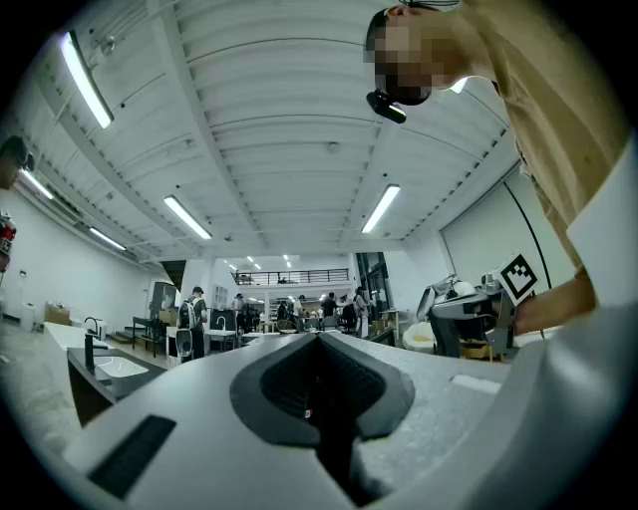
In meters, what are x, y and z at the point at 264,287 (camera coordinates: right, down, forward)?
(-1.571, 0.941, 4.202)

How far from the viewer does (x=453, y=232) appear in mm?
2688

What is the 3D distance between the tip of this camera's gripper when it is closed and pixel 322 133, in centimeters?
199.4

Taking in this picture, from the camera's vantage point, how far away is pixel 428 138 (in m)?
1.424

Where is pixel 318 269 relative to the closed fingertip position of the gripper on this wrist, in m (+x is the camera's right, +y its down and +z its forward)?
(-0.005, 0.369, 4.337)

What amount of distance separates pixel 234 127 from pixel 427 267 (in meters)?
4.550

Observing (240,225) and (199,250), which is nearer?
(240,225)

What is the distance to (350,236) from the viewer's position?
148.71 inches

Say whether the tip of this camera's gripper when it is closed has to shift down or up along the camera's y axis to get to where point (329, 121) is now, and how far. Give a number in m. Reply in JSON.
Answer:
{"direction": "up", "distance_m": 1.527}

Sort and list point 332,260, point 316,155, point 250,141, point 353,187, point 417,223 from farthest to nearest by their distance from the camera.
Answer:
1. point 332,260
2. point 417,223
3. point 353,187
4. point 316,155
5. point 250,141

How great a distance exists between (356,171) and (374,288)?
11.516 ft

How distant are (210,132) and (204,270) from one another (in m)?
3.413

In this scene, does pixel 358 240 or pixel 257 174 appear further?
pixel 358 240

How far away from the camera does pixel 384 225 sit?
11.211 ft

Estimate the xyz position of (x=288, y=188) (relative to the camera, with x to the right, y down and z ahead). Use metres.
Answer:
(-0.471, -1.056, 2.235)

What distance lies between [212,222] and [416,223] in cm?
473.0

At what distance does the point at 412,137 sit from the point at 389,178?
2.390 ft

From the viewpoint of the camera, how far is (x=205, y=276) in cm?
338.9

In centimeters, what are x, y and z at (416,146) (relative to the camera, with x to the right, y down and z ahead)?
(132.7, -147.7, 156.1)

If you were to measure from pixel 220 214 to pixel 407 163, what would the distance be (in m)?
3.328

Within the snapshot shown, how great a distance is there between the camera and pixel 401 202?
2.660 meters

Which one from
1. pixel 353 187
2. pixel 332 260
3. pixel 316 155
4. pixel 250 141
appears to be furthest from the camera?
pixel 332 260

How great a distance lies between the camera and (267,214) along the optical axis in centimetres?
276.7

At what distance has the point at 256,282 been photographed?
4.215 metres

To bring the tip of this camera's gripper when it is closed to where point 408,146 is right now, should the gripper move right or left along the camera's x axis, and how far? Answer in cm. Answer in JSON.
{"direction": "right", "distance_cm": 119.6}

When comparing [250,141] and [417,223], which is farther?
[417,223]

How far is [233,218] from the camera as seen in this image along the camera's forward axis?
271.7cm
